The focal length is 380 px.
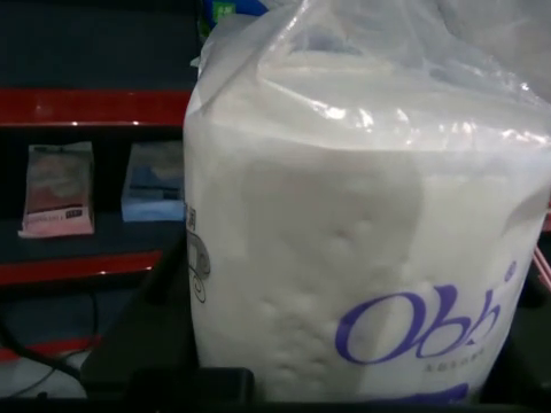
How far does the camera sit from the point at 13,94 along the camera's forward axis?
39.7 centimetres

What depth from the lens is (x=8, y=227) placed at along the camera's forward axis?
74.2 cm

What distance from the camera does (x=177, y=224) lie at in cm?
78.0

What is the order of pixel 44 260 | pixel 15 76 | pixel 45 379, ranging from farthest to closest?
pixel 45 379 > pixel 44 260 > pixel 15 76

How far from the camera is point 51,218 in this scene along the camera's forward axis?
0.72 meters

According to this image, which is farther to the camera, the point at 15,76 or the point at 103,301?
the point at 103,301

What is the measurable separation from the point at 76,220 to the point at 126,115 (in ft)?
1.28

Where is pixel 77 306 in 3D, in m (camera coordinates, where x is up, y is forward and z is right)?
(-0.268, 1.035, -0.524)

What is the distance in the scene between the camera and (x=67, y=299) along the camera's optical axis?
1040 mm

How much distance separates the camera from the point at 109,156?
32.83 inches

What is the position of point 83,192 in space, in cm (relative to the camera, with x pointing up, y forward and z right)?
(2.7, 75.5, -37.1)

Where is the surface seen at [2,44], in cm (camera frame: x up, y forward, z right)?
(17.4, 42.3, -29.0)

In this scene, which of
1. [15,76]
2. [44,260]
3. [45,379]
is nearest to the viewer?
[15,76]

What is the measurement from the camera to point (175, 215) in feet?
2.55

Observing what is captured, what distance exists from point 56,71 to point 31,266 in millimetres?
452

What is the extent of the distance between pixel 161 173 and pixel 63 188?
181 mm

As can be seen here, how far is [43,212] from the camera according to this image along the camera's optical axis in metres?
0.73

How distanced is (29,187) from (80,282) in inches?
15.16

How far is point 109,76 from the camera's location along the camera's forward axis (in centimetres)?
42.1

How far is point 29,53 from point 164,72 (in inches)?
5.48

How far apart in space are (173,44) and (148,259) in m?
0.44

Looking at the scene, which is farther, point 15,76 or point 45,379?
point 45,379

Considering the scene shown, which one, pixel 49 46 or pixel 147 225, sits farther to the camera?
pixel 147 225
